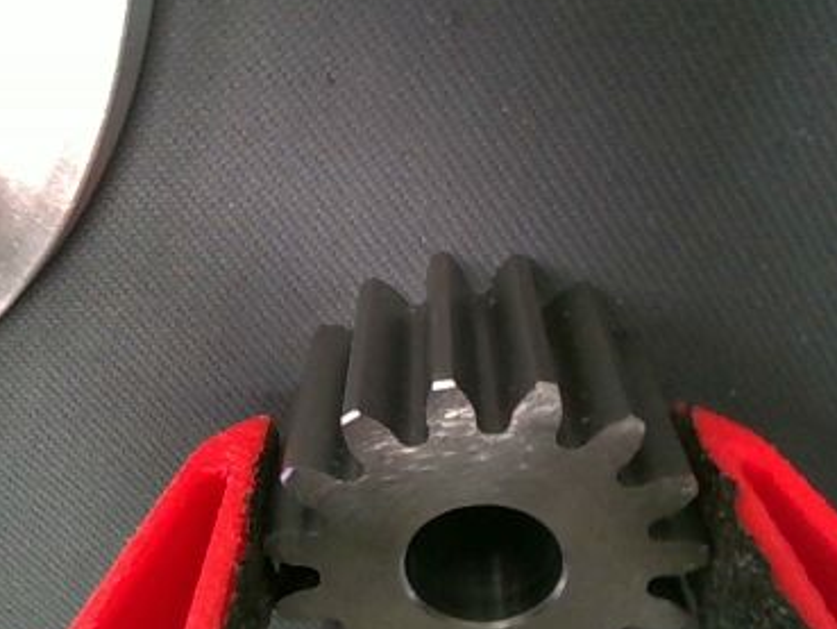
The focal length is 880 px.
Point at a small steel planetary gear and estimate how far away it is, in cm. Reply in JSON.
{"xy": [488, 484], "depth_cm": 7.8}
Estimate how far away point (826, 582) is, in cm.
7.1
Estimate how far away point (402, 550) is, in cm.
8.1
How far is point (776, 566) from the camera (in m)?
0.069
